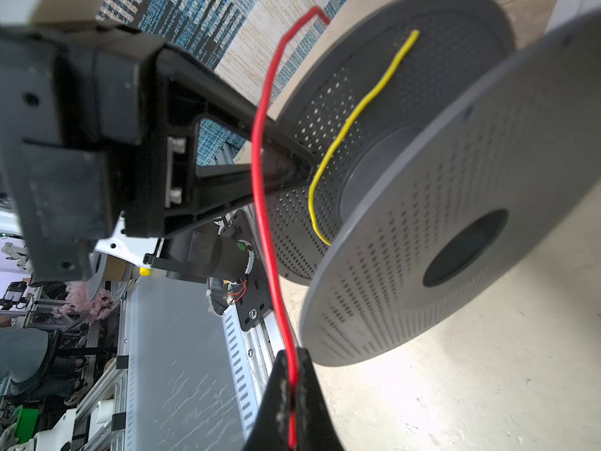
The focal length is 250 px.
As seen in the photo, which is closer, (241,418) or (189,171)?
(189,171)

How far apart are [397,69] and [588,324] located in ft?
0.652

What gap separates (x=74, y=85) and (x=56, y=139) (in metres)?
0.016

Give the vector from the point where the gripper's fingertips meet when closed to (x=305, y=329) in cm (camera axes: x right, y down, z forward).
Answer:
(0.6, -1.1, 0.7)

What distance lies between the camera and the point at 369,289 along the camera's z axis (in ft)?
0.330

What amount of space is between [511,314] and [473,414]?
7.6 cm

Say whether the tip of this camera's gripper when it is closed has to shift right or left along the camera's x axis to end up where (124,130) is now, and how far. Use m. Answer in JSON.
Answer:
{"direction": "left", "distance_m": 0.051}

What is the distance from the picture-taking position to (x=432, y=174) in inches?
2.84

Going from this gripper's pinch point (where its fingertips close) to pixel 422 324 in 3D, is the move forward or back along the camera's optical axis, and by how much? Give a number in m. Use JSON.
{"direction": "forward", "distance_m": 0.060}

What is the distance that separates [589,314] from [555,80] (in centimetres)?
18.7

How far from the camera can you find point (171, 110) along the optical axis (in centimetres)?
8.9

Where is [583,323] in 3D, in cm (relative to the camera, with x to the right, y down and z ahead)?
(18.7, 6.0, 17.5)

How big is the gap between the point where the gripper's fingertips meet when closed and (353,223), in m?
0.057

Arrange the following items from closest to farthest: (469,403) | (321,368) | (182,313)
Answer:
(469,403), (321,368), (182,313)

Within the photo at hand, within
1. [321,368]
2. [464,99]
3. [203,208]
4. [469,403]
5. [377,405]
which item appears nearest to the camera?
[464,99]

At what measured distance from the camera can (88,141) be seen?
77 millimetres

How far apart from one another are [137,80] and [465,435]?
28.4cm

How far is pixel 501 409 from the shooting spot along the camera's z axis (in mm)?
189

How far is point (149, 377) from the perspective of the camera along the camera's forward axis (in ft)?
1.739

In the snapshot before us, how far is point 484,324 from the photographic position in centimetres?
20.7

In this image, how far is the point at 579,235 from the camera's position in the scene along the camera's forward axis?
0.186m

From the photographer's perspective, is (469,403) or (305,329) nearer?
(305,329)

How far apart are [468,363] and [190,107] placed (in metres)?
0.253

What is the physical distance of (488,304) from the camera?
0.209m

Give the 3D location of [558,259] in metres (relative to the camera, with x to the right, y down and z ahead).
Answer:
(0.187, 0.023, 0.190)

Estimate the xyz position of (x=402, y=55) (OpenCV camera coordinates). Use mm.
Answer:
(55, -86, 138)

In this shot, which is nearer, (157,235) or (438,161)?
(438,161)
